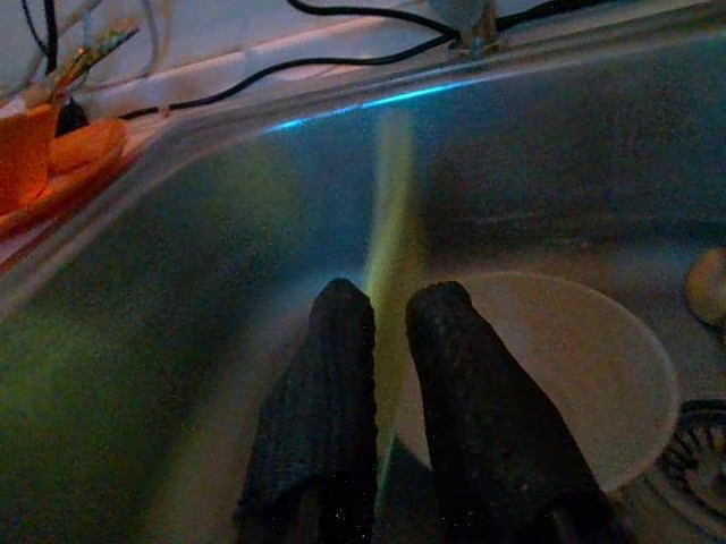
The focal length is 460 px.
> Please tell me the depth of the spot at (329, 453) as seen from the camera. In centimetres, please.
It's about 5.7 cm away.
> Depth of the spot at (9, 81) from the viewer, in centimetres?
I'd say 43.7 cm.
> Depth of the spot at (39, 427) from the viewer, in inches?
Around 8.4 in.
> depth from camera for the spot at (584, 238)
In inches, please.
About 13.6 in from the camera.
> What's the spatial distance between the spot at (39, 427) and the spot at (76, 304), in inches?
roughly 2.5 in
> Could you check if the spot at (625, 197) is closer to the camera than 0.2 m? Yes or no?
no
